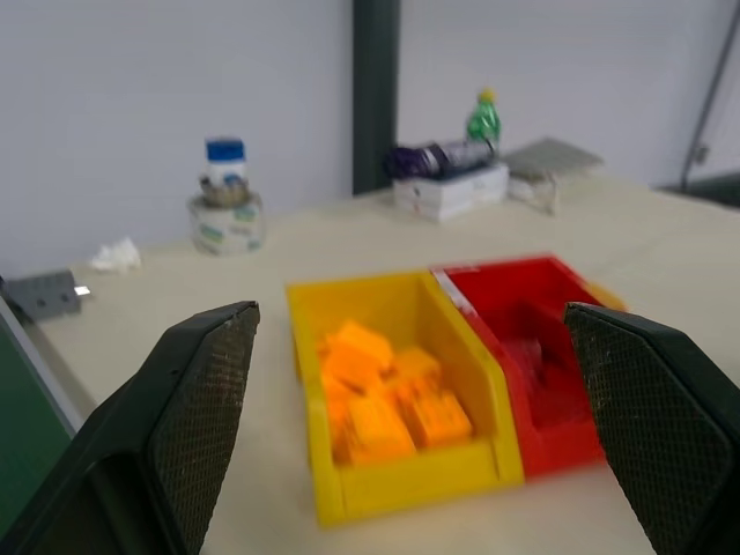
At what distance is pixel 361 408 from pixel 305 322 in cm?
7.8

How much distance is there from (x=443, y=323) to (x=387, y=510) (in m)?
0.138

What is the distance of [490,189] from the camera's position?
0.750 m

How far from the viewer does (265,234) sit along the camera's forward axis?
63.2 centimetres

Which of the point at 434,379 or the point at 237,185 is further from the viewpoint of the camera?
the point at 237,185

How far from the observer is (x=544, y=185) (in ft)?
2.474

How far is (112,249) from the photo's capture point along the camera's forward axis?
21.65 inches

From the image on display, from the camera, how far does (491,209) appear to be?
0.739 m

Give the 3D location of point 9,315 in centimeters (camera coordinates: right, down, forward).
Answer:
(-27.5, 2.7, 34.3)

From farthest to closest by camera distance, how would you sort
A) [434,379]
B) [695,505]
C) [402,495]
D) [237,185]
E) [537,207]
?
[537,207] > [237,185] > [434,379] > [402,495] > [695,505]

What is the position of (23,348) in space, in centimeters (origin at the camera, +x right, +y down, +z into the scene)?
(-23.6, 4.7, 30.6)

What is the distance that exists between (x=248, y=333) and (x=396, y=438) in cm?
19.8

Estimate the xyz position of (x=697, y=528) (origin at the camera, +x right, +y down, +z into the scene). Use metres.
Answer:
(0.045, 0.034, 0.062)

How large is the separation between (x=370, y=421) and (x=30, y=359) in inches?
8.95

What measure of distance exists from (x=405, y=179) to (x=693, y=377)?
633 millimetres

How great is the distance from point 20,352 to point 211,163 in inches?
12.84

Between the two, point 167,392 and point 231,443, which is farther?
point 231,443

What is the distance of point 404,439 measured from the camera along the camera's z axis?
0.275 meters

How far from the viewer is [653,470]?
7.1 cm

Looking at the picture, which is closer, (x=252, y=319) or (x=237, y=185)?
(x=252, y=319)

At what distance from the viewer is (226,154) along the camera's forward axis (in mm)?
561

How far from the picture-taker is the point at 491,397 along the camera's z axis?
275 mm

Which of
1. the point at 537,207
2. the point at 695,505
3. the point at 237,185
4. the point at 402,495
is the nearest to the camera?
the point at 695,505
